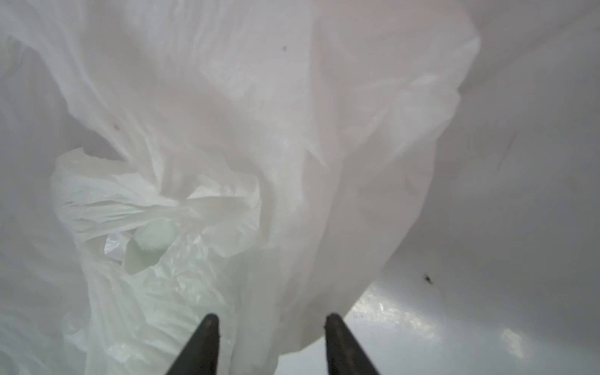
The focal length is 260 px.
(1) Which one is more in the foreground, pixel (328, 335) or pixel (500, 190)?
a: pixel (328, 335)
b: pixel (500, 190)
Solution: a
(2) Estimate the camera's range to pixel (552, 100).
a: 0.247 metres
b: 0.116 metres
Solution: b
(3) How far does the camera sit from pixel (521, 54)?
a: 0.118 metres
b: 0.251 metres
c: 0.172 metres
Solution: a
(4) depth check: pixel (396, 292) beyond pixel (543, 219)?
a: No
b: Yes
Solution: b
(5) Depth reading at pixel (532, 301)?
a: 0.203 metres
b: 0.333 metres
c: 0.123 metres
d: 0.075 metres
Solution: c
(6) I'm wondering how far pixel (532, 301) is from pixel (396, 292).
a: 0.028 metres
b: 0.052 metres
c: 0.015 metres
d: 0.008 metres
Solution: b
